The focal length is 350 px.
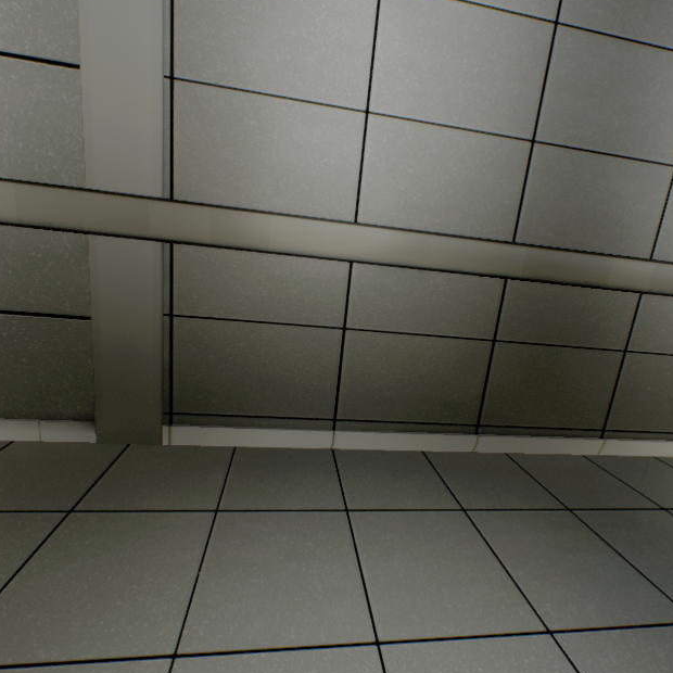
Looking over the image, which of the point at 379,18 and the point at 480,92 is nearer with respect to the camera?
the point at 379,18

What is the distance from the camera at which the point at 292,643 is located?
875 millimetres

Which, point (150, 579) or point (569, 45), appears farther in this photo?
point (569, 45)

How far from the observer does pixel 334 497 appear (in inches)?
57.0

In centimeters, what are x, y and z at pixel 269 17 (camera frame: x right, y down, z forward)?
(-27, -129, 143)

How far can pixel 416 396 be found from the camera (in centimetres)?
186

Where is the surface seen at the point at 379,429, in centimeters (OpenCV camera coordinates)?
(23, 50, 187)

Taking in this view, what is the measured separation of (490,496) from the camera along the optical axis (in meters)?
1.56

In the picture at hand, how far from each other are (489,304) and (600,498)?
3.46 ft

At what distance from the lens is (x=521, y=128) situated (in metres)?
1.65

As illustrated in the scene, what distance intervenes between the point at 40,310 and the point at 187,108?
1087 mm

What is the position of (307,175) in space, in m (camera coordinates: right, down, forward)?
(-0.13, -0.72, 1.57)

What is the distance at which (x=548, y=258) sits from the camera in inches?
69.0

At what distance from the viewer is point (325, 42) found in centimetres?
147

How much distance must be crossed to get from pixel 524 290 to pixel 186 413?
1.84 m

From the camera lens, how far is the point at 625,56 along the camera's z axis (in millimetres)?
1643

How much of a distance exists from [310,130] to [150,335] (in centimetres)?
117

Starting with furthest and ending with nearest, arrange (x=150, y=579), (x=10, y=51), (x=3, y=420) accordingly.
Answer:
(x=3, y=420), (x=10, y=51), (x=150, y=579)

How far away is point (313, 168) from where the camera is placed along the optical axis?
1564 mm

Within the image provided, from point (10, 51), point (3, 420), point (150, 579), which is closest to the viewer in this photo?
point (150, 579)

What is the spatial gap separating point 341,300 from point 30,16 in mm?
1611

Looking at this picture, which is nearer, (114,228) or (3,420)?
(114,228)

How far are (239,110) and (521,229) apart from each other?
1.43m
